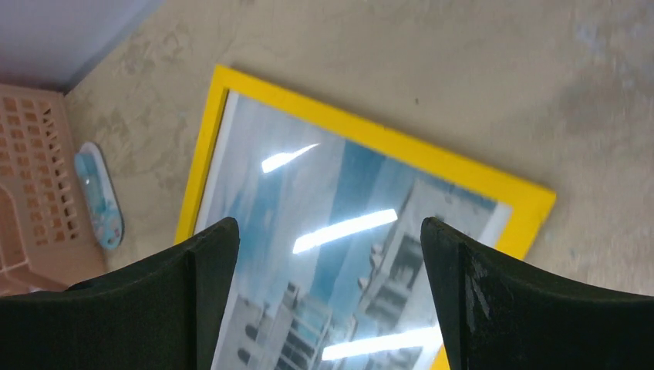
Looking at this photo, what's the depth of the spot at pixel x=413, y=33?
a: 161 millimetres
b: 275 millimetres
b
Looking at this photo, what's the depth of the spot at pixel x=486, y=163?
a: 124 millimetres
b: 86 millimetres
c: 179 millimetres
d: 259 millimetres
d
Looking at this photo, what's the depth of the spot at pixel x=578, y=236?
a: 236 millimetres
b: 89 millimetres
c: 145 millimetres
a
